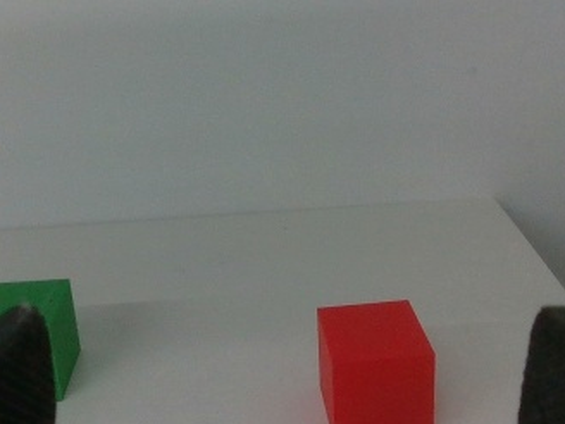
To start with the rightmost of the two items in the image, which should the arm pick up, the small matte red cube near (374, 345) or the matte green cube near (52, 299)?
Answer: the small matte red cube
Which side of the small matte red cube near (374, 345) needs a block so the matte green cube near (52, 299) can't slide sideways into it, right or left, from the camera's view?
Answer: left
